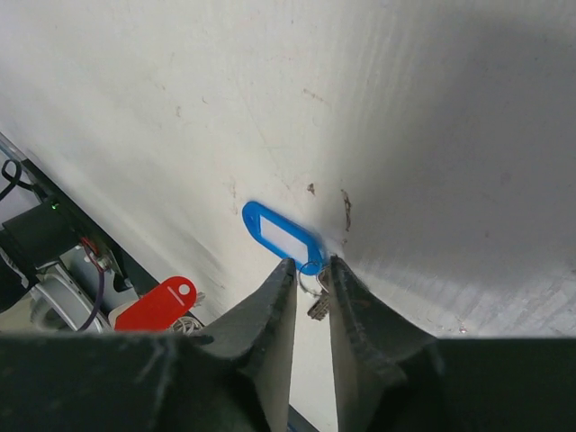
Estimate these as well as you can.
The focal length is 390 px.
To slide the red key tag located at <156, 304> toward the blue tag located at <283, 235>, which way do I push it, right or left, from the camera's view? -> Right
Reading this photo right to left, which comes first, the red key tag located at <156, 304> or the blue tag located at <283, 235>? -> The blue tag
